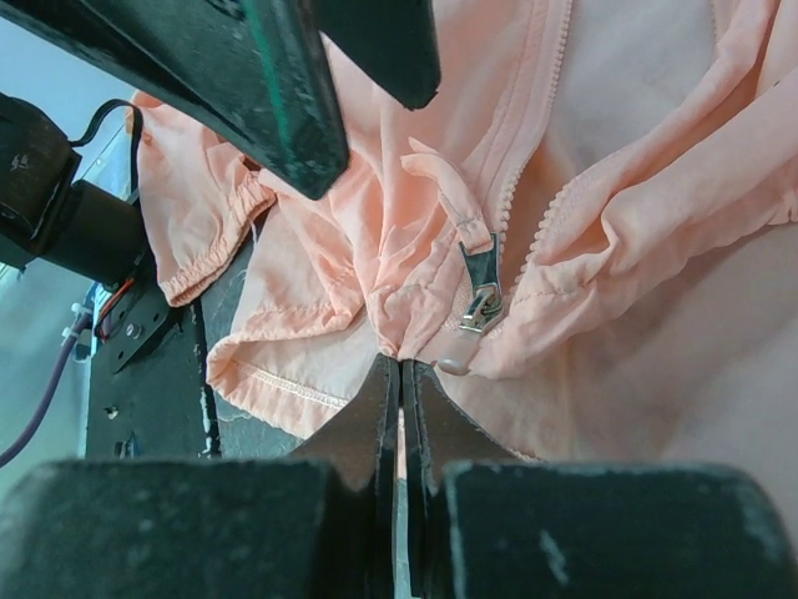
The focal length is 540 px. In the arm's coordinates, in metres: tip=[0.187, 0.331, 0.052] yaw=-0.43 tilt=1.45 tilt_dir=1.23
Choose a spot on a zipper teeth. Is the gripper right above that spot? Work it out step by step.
Zipper teeth: pixel (511, 181)
Spot straight below the gripper: (403, 362)
Error right in the image ≈ 0.036 m
Error up in the image ≈ 0.051 m
Image right, in the arm's axes = (cos(yaw), sin(yaw)) = (cos(-0.43), sin(-0.43)) = (0.909, -0.417)
Image up, in the arm's axes = (-sin(yaw), cos(yaw)) = (0.417, 0.909)
Move = error right · image right + error up · image up = 0.036 · (0.909, -0.417) + 0.051 · (0.417, 0.909) = (0.054, 0.031) m
Goal = tip + move = (0.187, 0.331) + (0.054, 0.031) = (0.241, 0.362) m
Distance to move = √(0.054² + 0.031²) = 0.062 m
Lined up (within 0.02 m)? 0.062 ≥ 0.02, so no
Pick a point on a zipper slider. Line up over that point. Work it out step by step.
Zipper slider: pixel (483, 315)
Spot straight below the gripper: (403, 362)
Error right in the image ≈ 0.029 m
Error up in the image ≈ 0.002 m
Image right, in the arm's axes = (cos(yaw), sin(yaw)) = (cos(-0.43), sin(-0.43)) = (0.909, -0.417)
Image up, in the arm's axes = (-sin(yaw), cos(yaw)) = (0.417, 0.909)
Move = error right · image right + error up · image up = 0.029 · (0.909, -0.417) + 0.002 · (0.417, 0.909) = (0.027, -0.010) m
Goal = tip + move = (0.187, 0.331) + (0.027, -0.010) = (0.214, 0.321) m
Distance to move = √(0.027² + (-0.010)²) = 0.029 m
Lined up to begin with (within 0.02 m)? 0.029 ≥ 0.02, so no
